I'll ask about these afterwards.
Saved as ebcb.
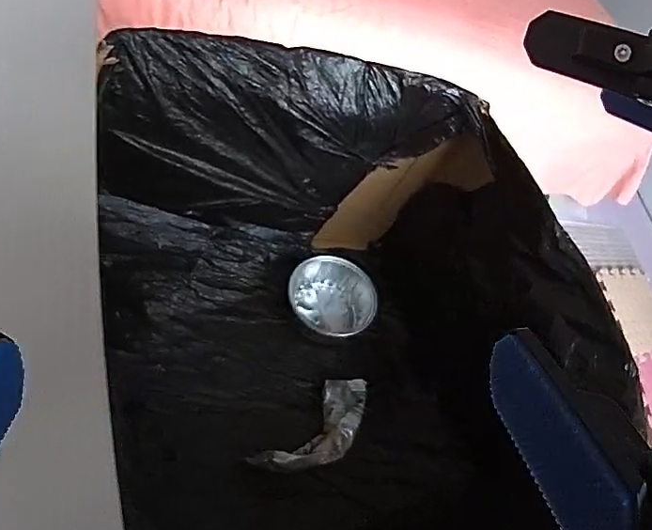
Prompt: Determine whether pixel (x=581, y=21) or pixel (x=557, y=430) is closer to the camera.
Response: pixel (x=557, y=430)

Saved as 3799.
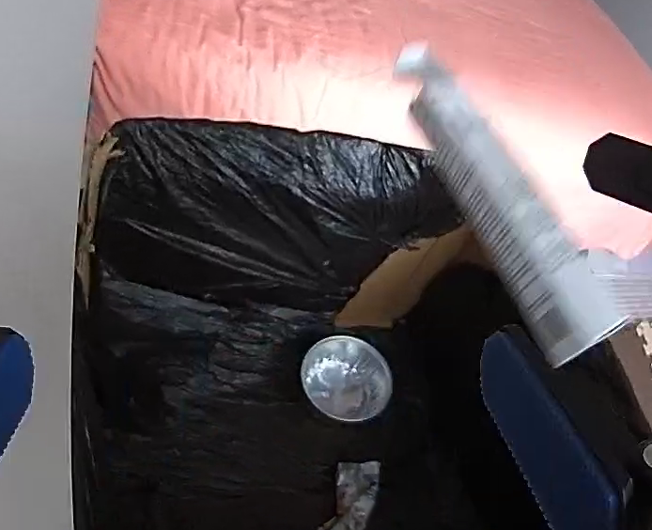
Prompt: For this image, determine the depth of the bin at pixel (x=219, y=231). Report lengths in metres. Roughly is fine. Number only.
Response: 0.44

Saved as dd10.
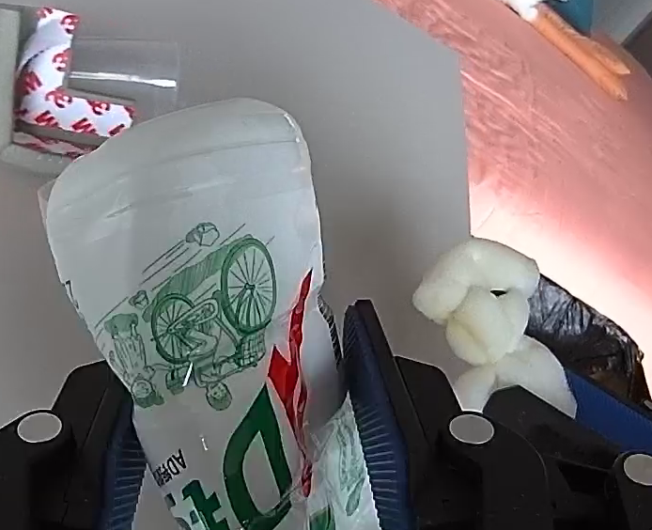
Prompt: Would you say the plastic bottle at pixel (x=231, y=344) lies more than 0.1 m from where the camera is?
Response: No.

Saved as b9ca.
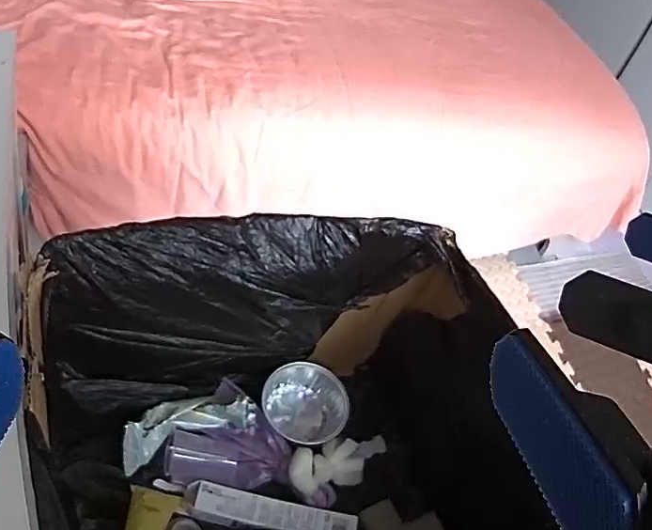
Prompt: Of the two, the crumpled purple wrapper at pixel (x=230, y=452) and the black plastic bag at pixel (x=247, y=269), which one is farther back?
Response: crumpled purple wrapper

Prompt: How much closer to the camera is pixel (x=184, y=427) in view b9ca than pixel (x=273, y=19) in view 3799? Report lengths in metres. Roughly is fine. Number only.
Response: 0.38

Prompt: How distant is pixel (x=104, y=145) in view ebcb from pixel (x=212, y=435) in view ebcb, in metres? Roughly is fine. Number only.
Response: 0.24

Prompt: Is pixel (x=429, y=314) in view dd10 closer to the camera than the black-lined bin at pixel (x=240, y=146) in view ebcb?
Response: Yes.

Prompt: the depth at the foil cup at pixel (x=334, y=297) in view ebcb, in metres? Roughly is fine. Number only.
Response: 0.53

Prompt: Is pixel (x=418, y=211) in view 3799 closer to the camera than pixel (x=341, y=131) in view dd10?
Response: No.

